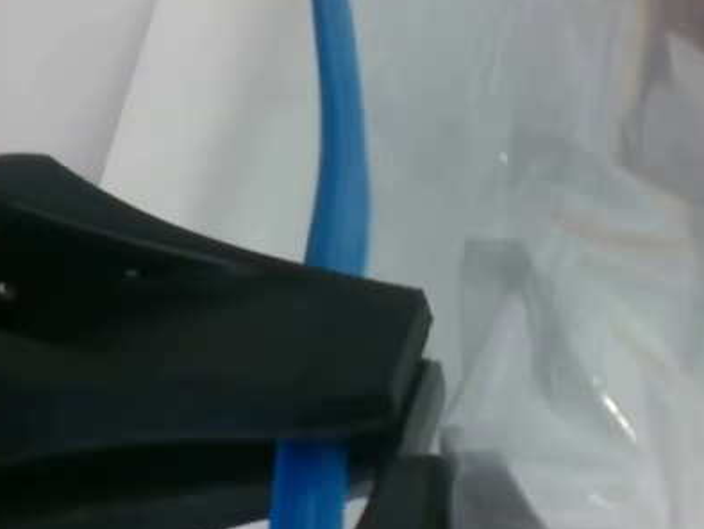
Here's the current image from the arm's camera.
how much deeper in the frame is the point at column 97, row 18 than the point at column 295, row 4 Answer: Approximately 19.6 centimeters.
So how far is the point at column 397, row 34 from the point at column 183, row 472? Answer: Around 30.6 centimeters, point to point.
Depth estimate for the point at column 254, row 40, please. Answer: The point at column 254, row 40 sits about 53.1 centimeters away.
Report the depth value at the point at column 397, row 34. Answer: Approximately 41.4 centimeters.
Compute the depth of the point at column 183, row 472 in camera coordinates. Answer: About 13.1 centimeters.
